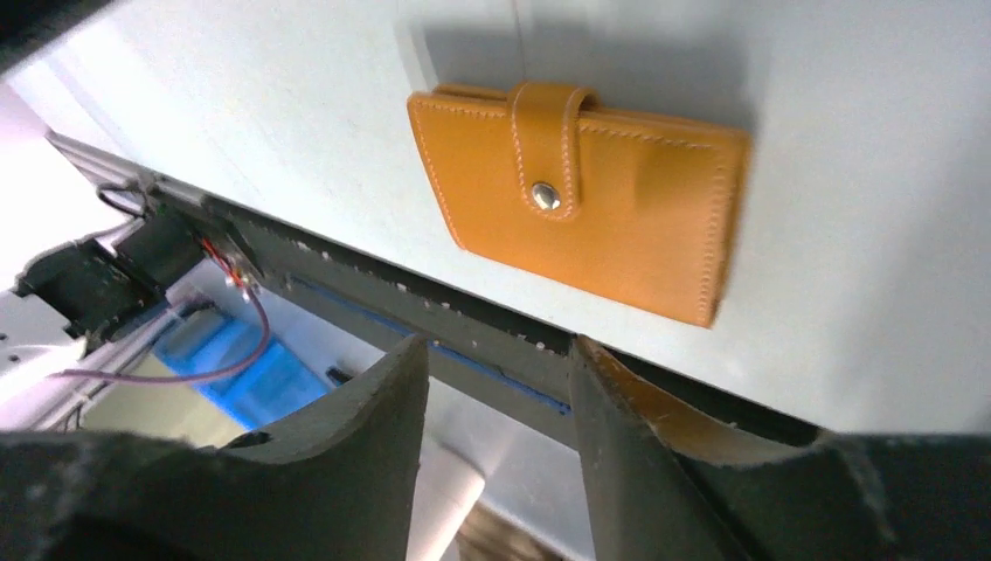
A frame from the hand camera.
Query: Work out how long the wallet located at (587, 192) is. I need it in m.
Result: 0.106 m, roughly.
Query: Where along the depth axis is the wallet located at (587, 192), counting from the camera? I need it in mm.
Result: Around 149 mm.
